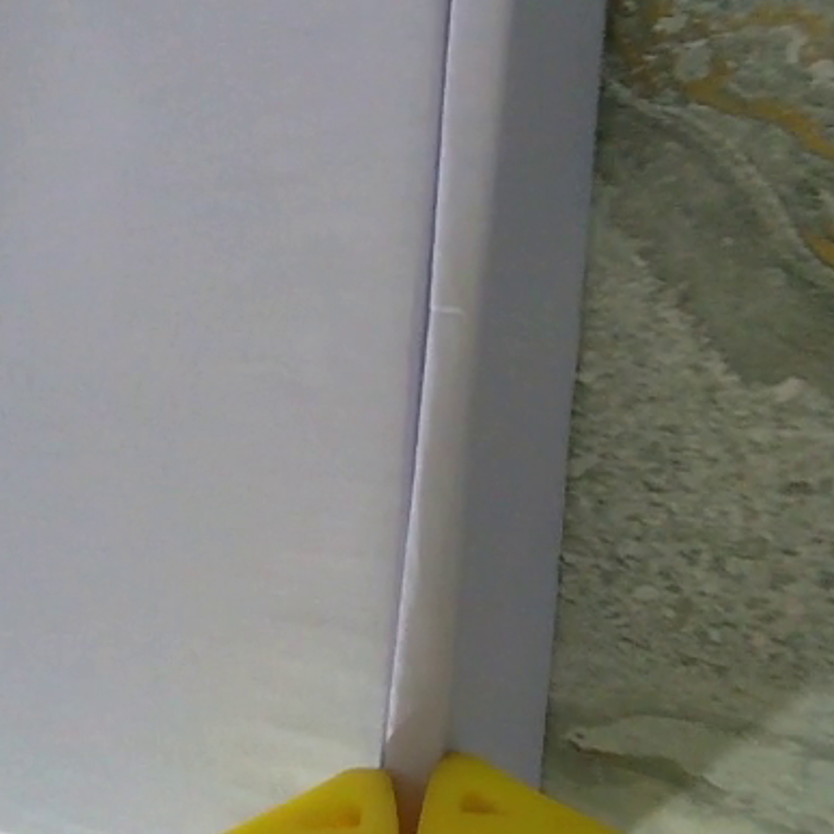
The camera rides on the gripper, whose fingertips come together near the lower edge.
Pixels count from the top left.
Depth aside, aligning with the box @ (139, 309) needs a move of 1.7 in to the left and 1.6 in up.
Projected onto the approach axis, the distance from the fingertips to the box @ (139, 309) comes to 2.8 in.
